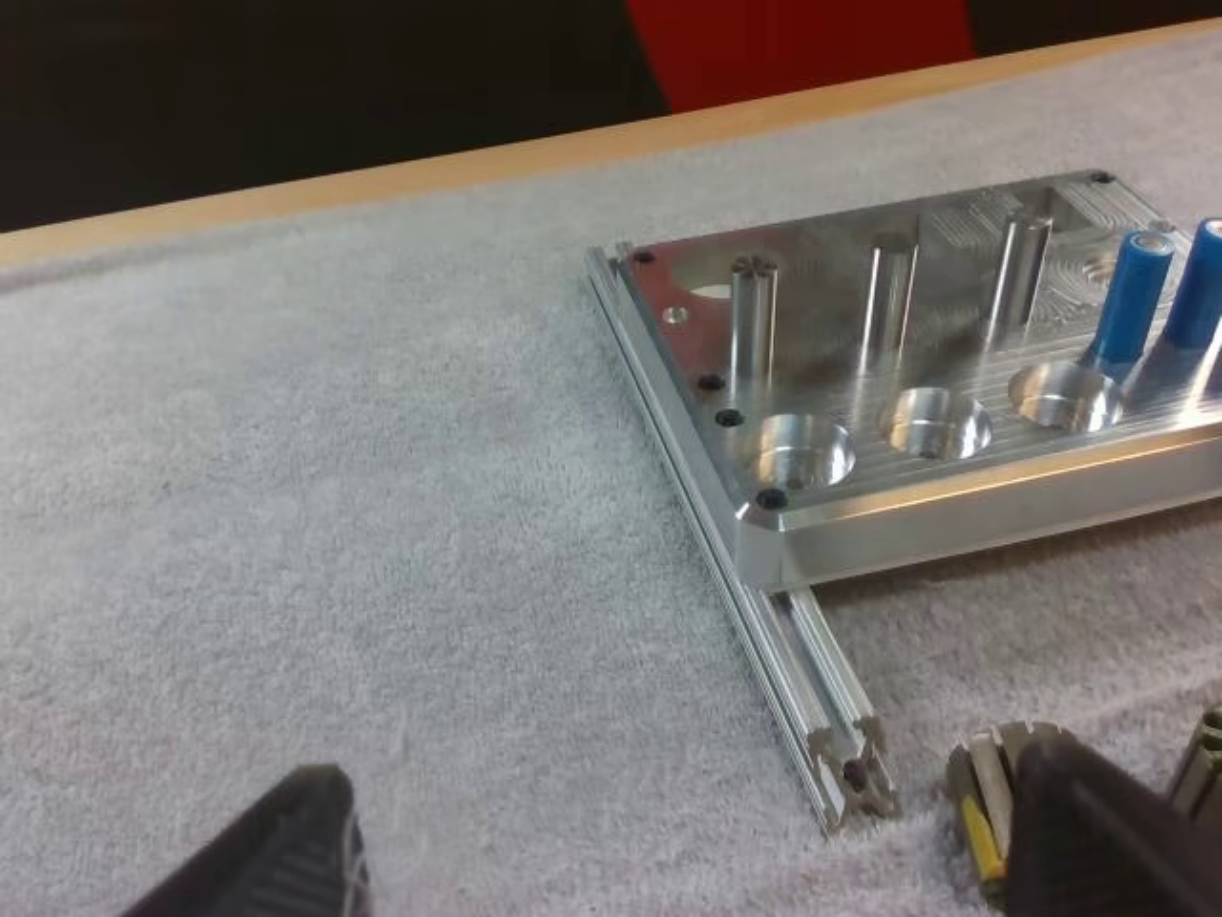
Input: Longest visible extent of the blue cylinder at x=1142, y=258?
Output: Approximately 4.7 centimetres
